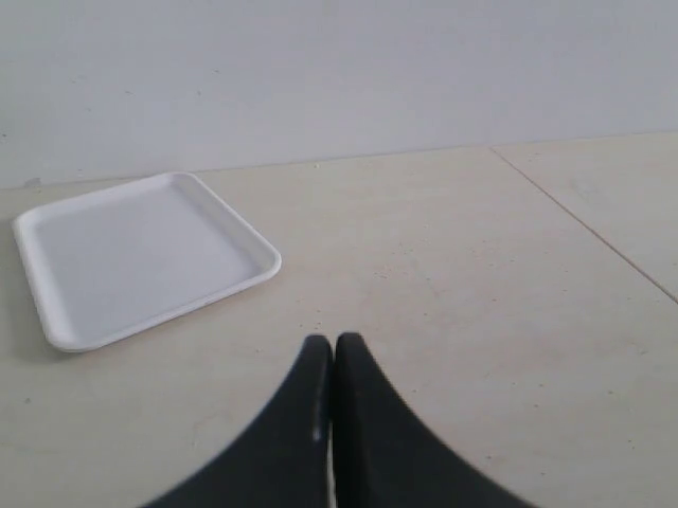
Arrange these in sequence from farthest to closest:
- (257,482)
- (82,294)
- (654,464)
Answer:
(82,294), (654,464), (257,482)

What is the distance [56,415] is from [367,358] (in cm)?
32.4

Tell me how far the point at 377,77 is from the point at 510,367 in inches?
16.11

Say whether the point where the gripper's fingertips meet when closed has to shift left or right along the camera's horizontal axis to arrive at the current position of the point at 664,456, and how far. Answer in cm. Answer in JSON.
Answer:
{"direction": "right", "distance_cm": 19.7}

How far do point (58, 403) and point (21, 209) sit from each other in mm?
322

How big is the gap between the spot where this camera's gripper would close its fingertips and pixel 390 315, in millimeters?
312

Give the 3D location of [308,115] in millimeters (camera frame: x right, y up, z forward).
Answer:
(-35, 148, 666)

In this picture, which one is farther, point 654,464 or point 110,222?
point 110,222

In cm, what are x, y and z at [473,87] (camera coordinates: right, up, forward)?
(17.9, 19.0, 68.8)

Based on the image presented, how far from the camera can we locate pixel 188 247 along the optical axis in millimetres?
518

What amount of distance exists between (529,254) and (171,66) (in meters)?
0.440

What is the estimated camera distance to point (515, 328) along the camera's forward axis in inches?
16.23

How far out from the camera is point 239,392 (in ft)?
1.188

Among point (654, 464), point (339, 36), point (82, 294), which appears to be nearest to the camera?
point (654, 464)

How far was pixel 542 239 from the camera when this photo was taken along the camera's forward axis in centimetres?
52.4

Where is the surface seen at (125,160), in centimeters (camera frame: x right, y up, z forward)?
(-25.9, 8.8, 64.7)

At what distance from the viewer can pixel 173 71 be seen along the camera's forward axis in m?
0.604

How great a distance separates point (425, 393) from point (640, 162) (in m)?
0.506

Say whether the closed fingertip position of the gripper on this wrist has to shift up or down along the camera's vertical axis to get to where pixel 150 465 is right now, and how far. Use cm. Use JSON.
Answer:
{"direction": "down", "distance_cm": 10.8}

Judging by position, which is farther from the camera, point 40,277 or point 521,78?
point 521,78

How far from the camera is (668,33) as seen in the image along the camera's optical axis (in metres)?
0.699

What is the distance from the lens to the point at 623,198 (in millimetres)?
597

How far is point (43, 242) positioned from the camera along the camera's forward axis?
0.526 meters

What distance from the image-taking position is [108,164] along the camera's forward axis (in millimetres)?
646

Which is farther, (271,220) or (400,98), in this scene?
(400,98)

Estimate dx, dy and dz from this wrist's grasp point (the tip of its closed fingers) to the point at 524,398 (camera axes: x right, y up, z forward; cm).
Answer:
(12.7, -8.0, 23.4)

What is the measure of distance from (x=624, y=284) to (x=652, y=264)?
50 mm
